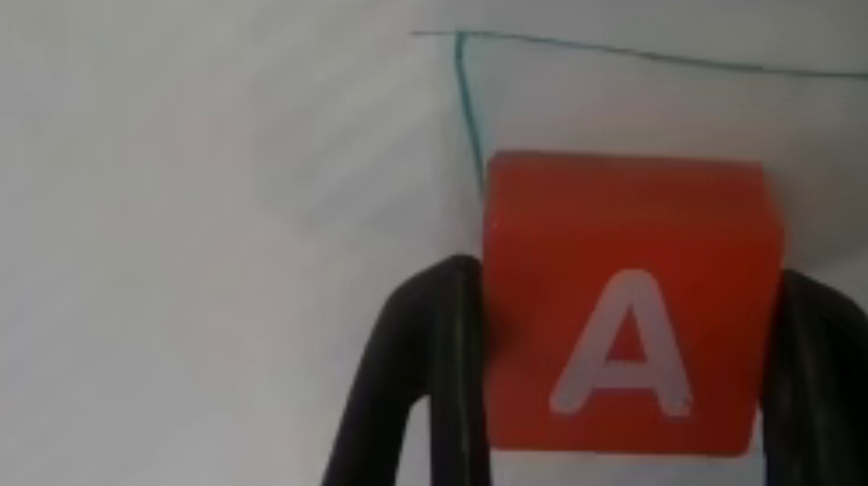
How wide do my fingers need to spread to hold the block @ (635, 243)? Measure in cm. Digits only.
2.9
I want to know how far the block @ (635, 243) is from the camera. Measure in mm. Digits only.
113
